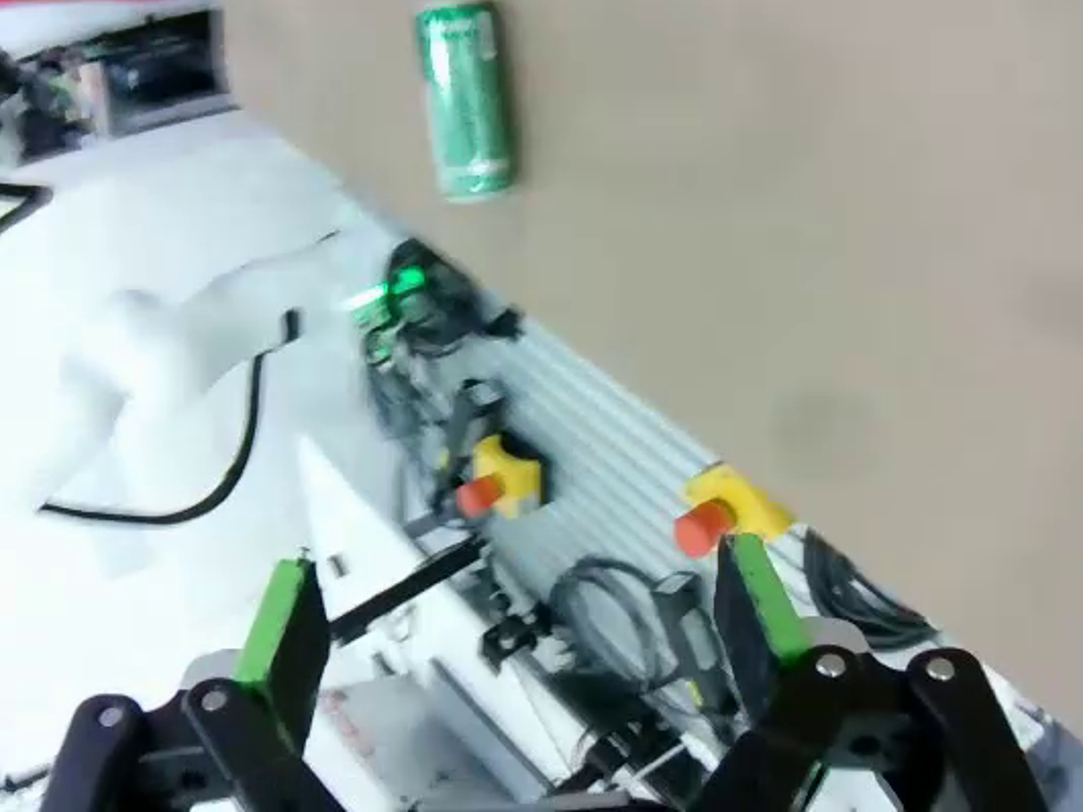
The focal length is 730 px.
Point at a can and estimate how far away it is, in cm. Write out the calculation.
Position in the image: (453, 31)
Endpoints: (426, 106), (503, 97)
Size in the image = √((503 - 426)² + (106 - 97)²) = 78 px
True size ≈ 5.1 cm
Distance from the camera = focal length × true size / size in the image = 730 × 5.1 / 78 = 47.7 cm
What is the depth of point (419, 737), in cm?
109.3
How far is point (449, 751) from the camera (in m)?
1.072
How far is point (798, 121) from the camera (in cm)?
33.3
